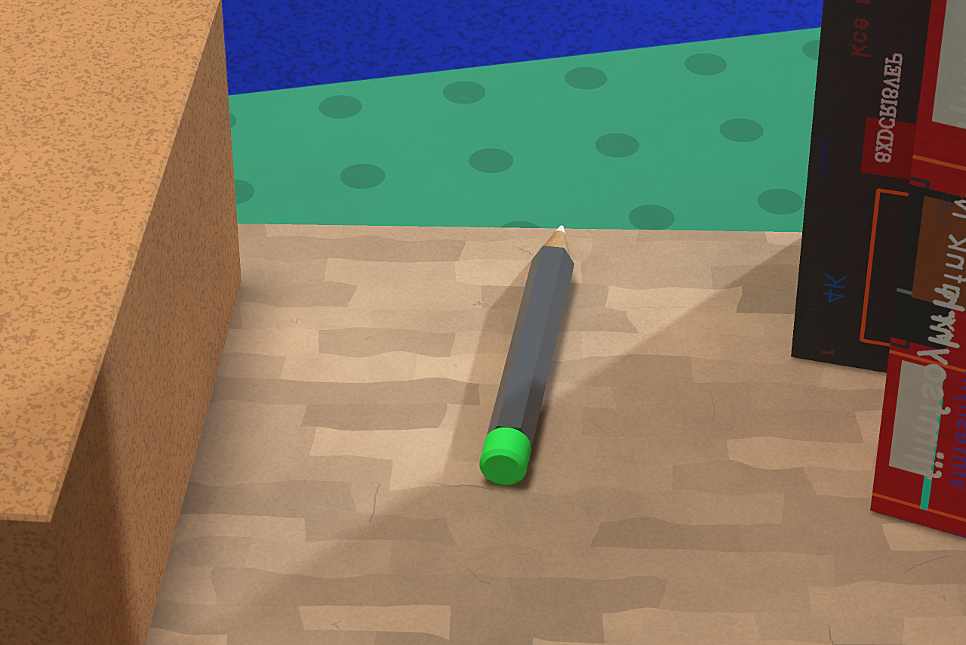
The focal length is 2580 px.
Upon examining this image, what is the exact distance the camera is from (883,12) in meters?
0.528

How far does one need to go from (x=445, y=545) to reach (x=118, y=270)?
0.329 ft

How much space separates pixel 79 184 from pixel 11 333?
48 millimetres

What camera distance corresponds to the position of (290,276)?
61.3 cm

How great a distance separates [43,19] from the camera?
0.553 meters

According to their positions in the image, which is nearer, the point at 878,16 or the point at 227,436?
the point at 878,16

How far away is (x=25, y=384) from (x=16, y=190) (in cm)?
6.1

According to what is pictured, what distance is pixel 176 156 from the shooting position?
52.0 cm

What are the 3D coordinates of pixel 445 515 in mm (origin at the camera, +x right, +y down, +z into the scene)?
(-8, 41, 545)

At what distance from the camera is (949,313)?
0.507m

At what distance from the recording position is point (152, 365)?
1.660ft

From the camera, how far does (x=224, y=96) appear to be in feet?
1.880

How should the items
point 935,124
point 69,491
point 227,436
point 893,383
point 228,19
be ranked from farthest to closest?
point 228,19
point 227,436
point 893,383
point 935,124
point 69,491

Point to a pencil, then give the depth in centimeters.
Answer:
(527,364), 57.0 centimeters

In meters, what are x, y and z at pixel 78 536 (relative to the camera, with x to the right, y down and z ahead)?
(-0.070, 0.037, 0.447)

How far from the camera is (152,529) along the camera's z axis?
1.688 feet

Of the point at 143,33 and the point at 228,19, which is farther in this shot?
the point at 228,19

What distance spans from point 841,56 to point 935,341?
0.216 feet
